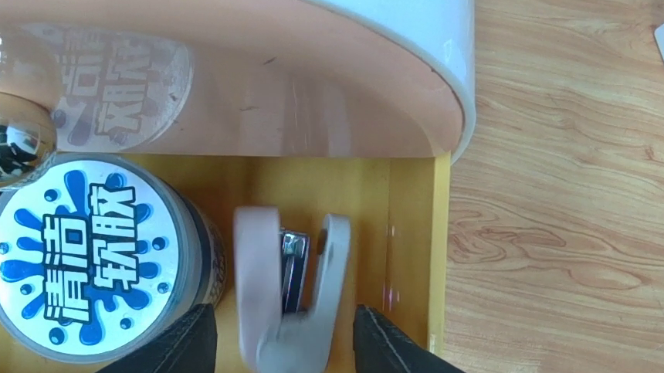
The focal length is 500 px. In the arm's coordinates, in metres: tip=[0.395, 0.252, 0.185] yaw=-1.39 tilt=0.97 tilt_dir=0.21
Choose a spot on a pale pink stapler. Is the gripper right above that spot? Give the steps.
Pale pink stapler: pixel (286, 337)
Where the gripper would land: (284, 317)
Gap right in the image ≈ 0.001 m
Gap up in the image ≈ -0.006 m
Image right, in the arm's axes = (cos(yaw), sin(yaw)) = (cos(-1.39), sin(-1.39)) = (0.180, -0.984)
Image up, in the arm's axes = (-sin(yaw), cos(yaw)) = (0.984, 0.180)
Move = gap right * image right + gap up * image up = 0.001 * (0.180, -0.984) + (-0.006) * (0.984, 0.180) = (-0.006, -0.002) m
Target = tip + move = (0.395, 0.252) + (-0.006, -0.002) = (0.389, 0.250) m
Length of the move = sqrt((-0.006)^2 + (-0.002)^2) = 0.006 m
Lined up (within 0.02 m)? 0.006 < 0.02, so yes
